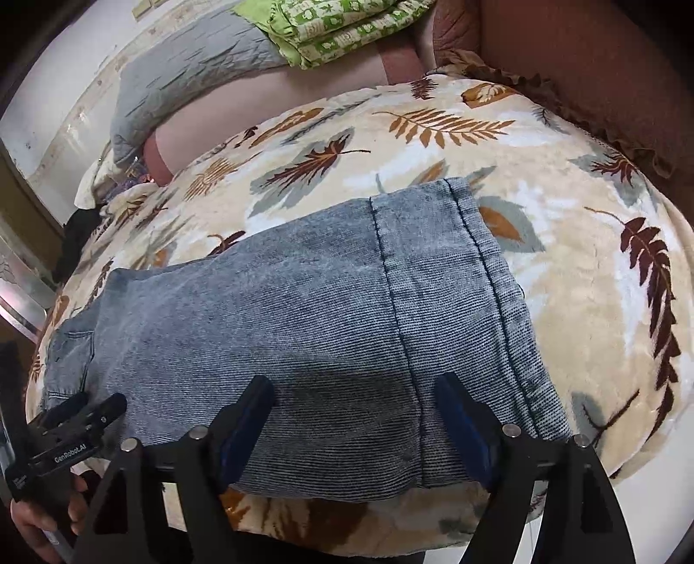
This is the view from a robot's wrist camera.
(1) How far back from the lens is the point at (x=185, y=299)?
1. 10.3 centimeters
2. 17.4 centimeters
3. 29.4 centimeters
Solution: 2. 17.4 centimeters
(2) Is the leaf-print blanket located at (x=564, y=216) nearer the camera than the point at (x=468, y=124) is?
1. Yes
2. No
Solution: 1. Yes
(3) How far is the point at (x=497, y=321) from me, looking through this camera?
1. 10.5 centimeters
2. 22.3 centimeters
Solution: 1. 10.5 centimeters
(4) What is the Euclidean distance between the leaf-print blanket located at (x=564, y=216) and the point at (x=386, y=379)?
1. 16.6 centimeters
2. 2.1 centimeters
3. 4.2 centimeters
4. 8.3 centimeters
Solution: 1. 16.6 centimeters
